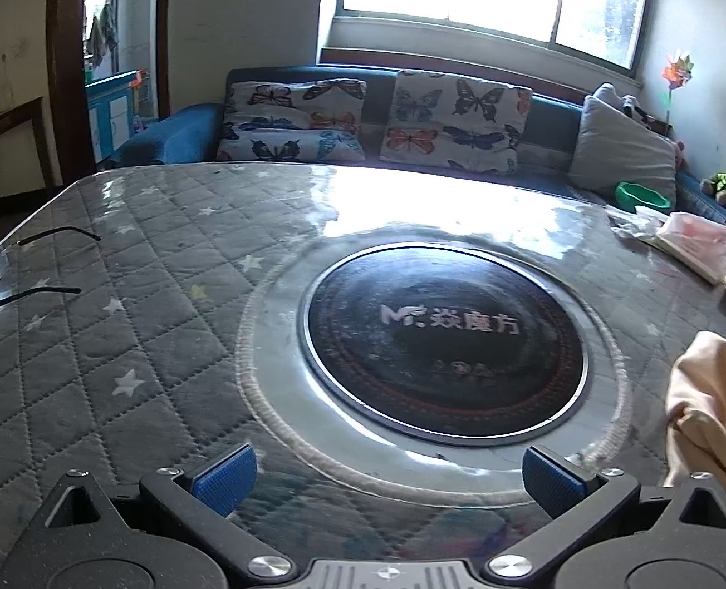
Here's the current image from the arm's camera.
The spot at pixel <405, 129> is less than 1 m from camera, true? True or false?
False
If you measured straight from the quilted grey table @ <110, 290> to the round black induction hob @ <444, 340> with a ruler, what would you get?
0.292 m
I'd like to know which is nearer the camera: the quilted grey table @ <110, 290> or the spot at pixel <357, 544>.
The spot at pixel <357, 544>
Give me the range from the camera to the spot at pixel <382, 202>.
0.490 m
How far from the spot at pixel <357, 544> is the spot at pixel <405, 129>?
1.710 m
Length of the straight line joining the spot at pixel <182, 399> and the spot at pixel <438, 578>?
0.224 m
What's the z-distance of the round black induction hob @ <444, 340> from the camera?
0.300 m
